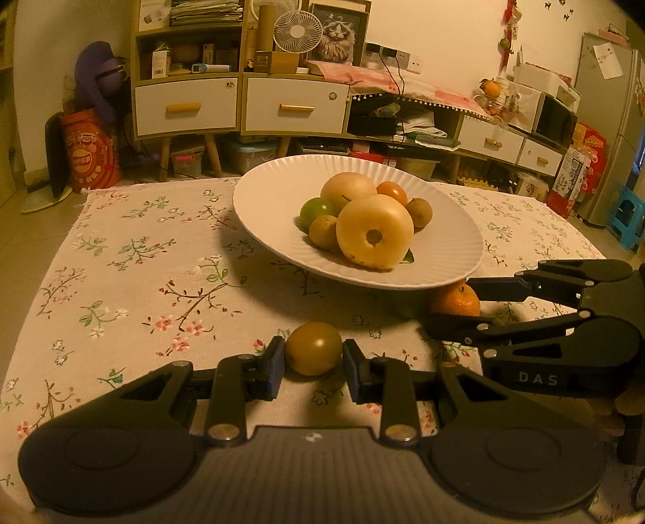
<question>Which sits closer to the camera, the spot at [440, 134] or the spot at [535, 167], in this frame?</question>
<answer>The spot at [440, 134]</answer>
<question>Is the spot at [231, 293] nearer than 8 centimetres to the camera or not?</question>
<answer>Nope</answer>
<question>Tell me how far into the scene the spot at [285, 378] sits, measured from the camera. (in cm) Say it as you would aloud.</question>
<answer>Sixteen centimetres</answer>
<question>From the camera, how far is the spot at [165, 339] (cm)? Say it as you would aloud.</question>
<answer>Sixteen centimetres</answer>
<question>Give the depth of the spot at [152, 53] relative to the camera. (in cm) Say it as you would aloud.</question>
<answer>Sixty-nine centimetres</answer>
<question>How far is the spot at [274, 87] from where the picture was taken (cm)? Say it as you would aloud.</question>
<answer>Eighty-eight centimetres</answer>
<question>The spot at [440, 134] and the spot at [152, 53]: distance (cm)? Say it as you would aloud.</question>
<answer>One hundred eighteen centimetres</answer>
